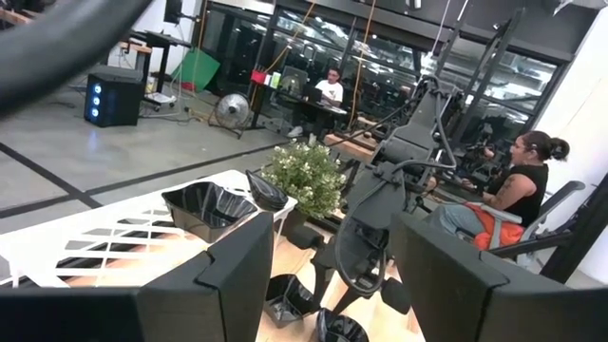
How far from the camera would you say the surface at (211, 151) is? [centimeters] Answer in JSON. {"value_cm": 341.6}
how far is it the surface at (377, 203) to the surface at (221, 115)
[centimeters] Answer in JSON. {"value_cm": 425.4}
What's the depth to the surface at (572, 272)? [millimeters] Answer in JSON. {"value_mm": 598}
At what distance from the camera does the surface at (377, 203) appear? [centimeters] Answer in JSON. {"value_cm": 36.3}
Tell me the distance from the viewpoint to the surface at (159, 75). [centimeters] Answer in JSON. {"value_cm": 416.8}
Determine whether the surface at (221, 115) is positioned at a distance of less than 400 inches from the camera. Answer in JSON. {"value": true}
